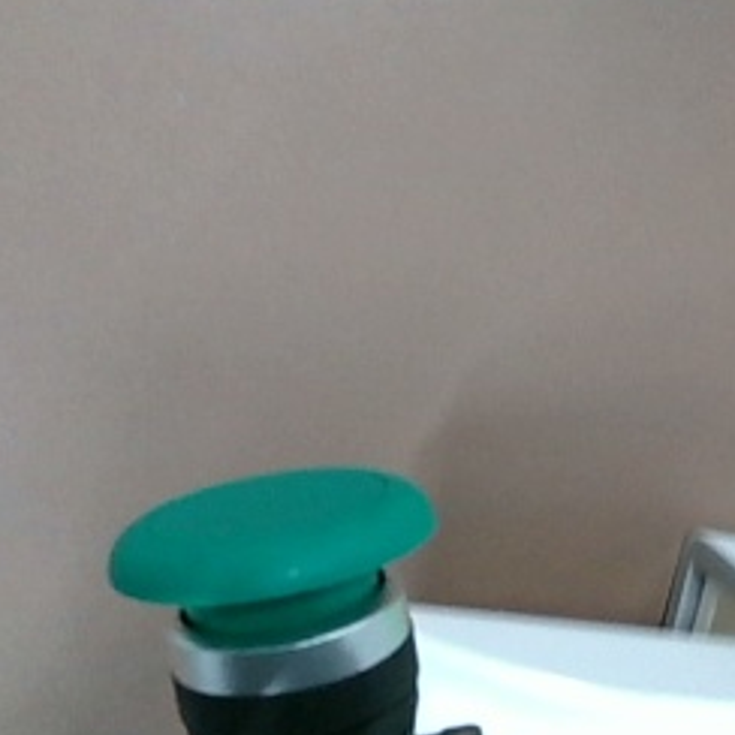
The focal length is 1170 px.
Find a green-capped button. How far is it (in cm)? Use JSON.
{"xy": [272, 558], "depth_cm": 13.2}
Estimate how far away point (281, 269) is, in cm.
43.7
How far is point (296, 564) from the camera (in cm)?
13.1
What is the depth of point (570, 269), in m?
0.450
